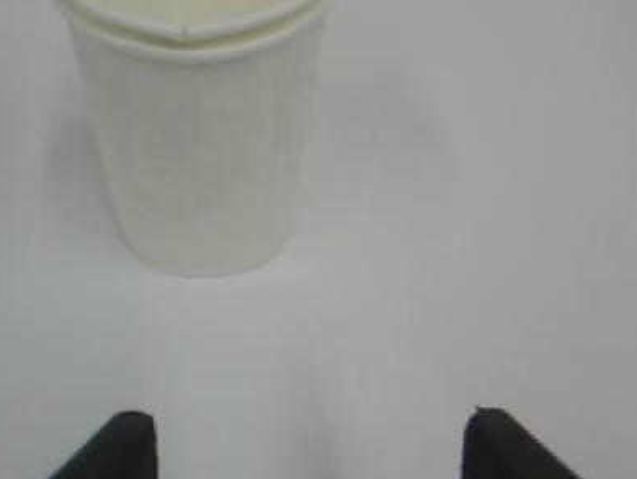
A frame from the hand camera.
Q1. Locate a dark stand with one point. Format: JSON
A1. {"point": null}

Q2. What depth does the camera see the paper cup at x=200, y=90 at? (in metres) Format: JSON
A2. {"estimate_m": 0.175}

